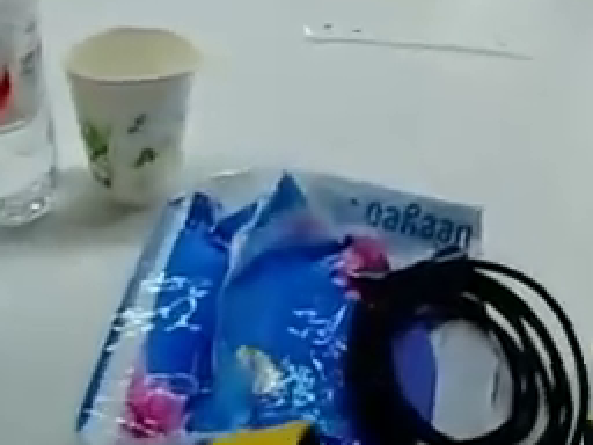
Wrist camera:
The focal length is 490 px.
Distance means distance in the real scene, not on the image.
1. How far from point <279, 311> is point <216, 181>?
7.4cm
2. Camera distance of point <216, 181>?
23.6cm
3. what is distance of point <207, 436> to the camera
15.1cm
